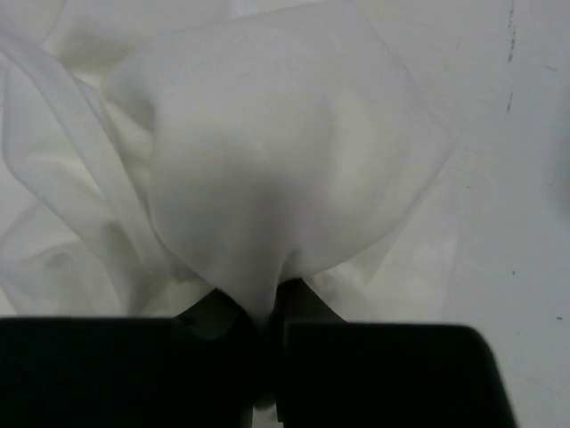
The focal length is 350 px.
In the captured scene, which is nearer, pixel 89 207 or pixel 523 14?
pixel 89 207

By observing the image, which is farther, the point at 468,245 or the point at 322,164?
the point at 468,245

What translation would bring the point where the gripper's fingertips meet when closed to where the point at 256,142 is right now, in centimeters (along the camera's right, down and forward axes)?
(-0.4, -4.5, -2.1)

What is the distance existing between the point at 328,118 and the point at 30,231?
0.147 m

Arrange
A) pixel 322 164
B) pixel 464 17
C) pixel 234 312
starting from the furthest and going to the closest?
pixel 464 17, pixel 322 164, pixel 234 312

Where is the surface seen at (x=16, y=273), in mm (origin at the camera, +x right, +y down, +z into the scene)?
(-122, 24, 156)

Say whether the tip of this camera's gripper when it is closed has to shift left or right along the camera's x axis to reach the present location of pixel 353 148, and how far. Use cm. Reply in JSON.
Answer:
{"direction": "right", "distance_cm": 3.7}

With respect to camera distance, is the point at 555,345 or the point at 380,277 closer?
the point at 380,277

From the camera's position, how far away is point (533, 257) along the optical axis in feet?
0.779

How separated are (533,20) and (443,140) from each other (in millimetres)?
103

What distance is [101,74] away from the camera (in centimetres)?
18.1

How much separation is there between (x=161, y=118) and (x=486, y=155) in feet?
0.671

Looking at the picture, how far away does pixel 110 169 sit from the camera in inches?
4.76

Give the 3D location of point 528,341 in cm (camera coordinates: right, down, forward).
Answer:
(17.0, 8.5, 24.1)

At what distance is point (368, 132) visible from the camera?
16.6 centimetres

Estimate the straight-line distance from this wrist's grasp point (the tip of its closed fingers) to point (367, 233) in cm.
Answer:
5.1

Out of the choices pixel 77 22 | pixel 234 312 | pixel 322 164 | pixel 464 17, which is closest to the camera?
pixel 234 312

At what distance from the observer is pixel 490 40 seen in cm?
22.2

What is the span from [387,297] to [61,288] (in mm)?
169

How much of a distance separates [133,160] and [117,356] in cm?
11.1

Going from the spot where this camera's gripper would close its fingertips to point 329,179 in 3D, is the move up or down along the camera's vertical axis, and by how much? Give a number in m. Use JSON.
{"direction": "up", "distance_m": 0.033}

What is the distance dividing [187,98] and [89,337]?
0.351 ft

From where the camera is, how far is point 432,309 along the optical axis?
22.3 centimetres

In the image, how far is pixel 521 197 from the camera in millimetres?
233

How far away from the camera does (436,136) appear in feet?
0.687

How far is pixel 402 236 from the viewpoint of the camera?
8.45 inches

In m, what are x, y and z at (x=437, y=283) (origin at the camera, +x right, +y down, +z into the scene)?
(0.098, 0.041, 0.223)
